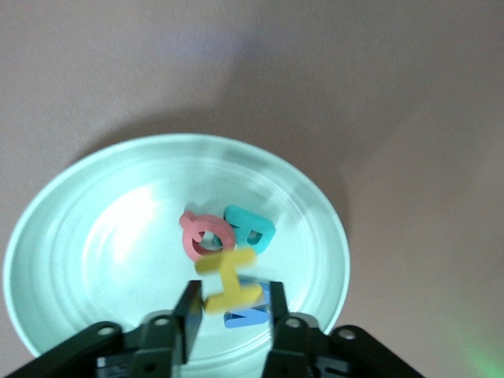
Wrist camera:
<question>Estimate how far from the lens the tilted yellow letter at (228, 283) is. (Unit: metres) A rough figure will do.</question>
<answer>0.14</answer>
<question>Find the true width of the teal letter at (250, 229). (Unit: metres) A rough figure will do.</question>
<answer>0.02</answer>
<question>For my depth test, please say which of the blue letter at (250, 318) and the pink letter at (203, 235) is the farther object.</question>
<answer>blue letter</answer>
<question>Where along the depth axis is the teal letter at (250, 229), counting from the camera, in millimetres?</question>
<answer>189</answer>
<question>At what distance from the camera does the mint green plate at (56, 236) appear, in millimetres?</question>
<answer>175</answer>
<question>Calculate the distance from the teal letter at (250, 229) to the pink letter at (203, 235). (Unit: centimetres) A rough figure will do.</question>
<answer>3</answer>
